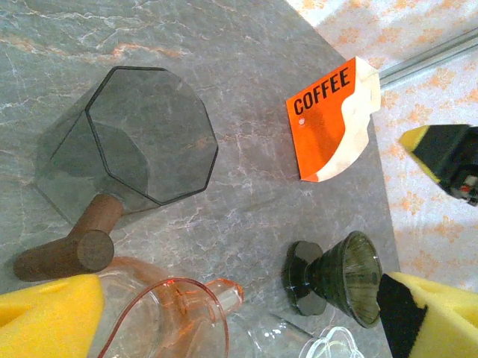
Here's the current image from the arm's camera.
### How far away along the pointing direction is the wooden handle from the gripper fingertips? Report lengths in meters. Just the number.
0.033

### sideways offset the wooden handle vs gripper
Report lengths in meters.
0.081 left

